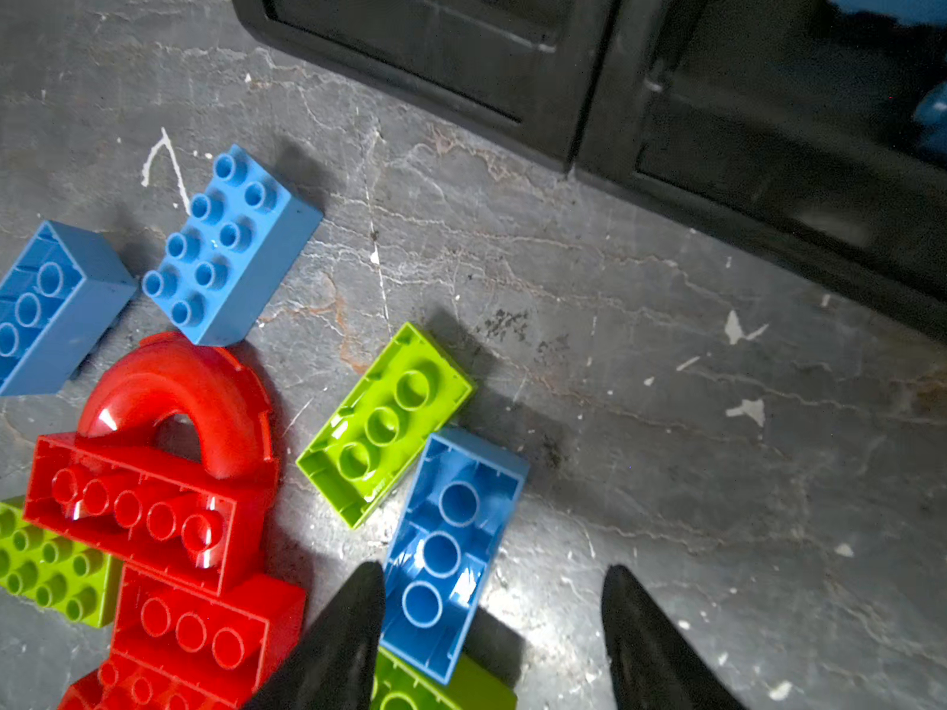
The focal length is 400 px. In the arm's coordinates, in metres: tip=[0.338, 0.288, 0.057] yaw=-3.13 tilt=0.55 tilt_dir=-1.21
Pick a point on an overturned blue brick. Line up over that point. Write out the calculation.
Overturned blue brick: pixel (454, 540)
Going straight down, the gripper lands at: (507, 538)
Offset right in the picture ~ -0.016 m
Offset up in the picture ~ -0.001 m
Picture right, in the arm's axes = (cos(yaw), sin(yaw)) = (cos(-3.13), sin(-3.13)) = (-1.000, -0.012)
Picture up, in the arm's axes = (-sin(yaw), cos(yaw)) = (0.012, -1.000)
Move = offset right * picture right + offset up * picture up = -0.016 * (-1.000, -0.012) + (-0.001) * (0.012, -1.000) = (0.016, 0.001) m
New position = tip + move = (0.338, 0.288) + (0.016, 0.001) = (0.354, 0.289) m
Distance to move = sqrt(0.016**2 + 0.001**2) = 0.016 m
Lined up before the move (within 0.02 m)? 0.016 < 0.02, so yes
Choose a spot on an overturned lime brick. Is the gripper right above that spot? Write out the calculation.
Overturned lime brick: pixel (384, 423)
Going straight down, the gripper lands at: (507, 538)
Offset right in the picture ~ -0.047 m
Offset up in the picture ~ 0.031 m
Picture right, in the arm's axes = (cos(yaw), sin(yaw)) = (cos(-3.13), sin(-3.13)) = (-1.000, -0.012)
Picture up, in the arm's axes = (-sin(yaw), cos(yaw)) = (0.012, -1.000)
Move = offset right * picture right + offset up * picture up = -0.047 * (-1.000, -0.012) + 0.031 * (0.012, -1.000) = (0.047, -0.030) m
New position = tip + move = (0.338, 0.288) + (0.047, -0.030) = (0.385, 0.258) m
Distance to move = sqrt(0.047**2 + (-0.030)**2) = 0.056 m
Lined up (within 0.02 m)? 0.056 >= 0.02, so no
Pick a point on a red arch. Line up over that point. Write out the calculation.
Red arch: pixel (177, 400)
Going straight down, the gripper lands at: (507, 538)
Offset right in the picture ~ -0.131 m
Offset up in the picture ~ 0.038 m
Picture right, in the arm's axes = (cos(yaw), sin(yaw)) = (cos(-3.13), sin(-3.13)) = (-1.000, -0.012)
Picture up, in the arm's axes = (-sin(yaw), cos(yaw)) = (0.012, -1.000)
Move = offset right * picture right + offset up * picture up = -0.131 * (-1.000, -0.012) + 0.038 * (0.012, -1.000) = (0.131, -0.036) m
New position = tip + move = (0.338, 0.288) + (0.131, -0.036) = (0.469, 0.252) m
Distance to move = sqrt(0.131**2 + (-0.036)**2) = 0.136 m
Lined up before the move (within 0.02 m)? 0.136 >= 0.02, so no
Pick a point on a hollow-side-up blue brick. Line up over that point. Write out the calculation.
Hollow-side-up blue brick: pixel (42, 308)
Going straight down, the gripper lands at: (507, 538)
Offset right in the picture ~ -0.189 m
Offset up in the picture ~ 0.072 m
Picture right, in the arm's axes = (cos(yaw), sin(yaw)) = (cos(-3.13), sin(-3.13)) = (-1.000, -0.012)
Picture up, in the arm's axes = (-sin(yaw), cos(yaw)) = (0.012, -1.000)
Move = offset right * picture right + offset up * picture up = -0.189 * (-1.000, -0.012) + 0.072 * (0.012, -1.000) = (0.190, -0.070) m
New position = tip + move = (0.338, 0.288) + (0.190, -0.070) = (0.528, 0.218) m
Distance to move = sqrt(0.190**2 + (-0.070)**2) = 0.202 m
Lined up before the move (within 0.02 m)? 0.202 >= 0.02, so no
